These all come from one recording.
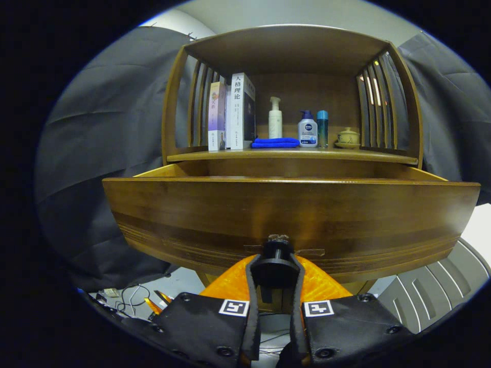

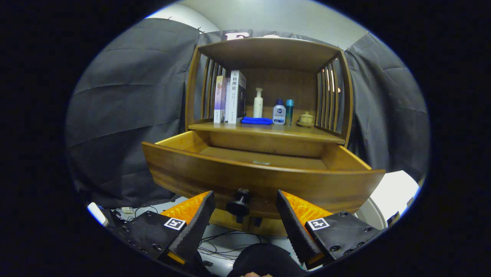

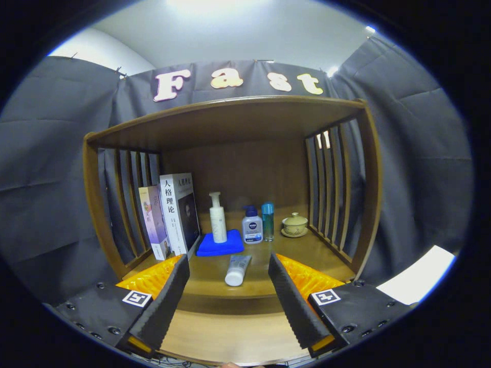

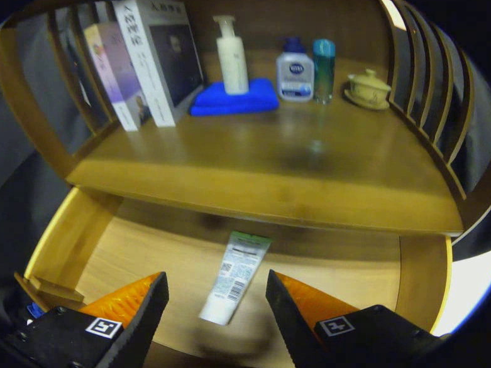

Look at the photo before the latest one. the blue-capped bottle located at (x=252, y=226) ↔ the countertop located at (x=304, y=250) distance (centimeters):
16.9
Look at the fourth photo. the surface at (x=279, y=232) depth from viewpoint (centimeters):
28.3
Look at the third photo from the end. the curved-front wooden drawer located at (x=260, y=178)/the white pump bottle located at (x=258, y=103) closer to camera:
curved-front wooden drawer
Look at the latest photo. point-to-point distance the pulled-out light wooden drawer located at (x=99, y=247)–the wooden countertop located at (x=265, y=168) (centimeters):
30.7
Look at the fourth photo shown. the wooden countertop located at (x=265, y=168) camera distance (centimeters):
21.0
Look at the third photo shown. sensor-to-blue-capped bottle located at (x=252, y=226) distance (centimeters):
47.0
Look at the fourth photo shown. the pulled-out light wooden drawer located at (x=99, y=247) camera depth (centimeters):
27.0
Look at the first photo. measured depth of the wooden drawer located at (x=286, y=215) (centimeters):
13.8
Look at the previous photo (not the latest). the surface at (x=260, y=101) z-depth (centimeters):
23.3
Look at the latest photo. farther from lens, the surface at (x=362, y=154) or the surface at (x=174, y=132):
surface at (x=174, y=132)
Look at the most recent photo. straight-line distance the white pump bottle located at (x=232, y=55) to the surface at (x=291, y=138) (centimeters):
19.0
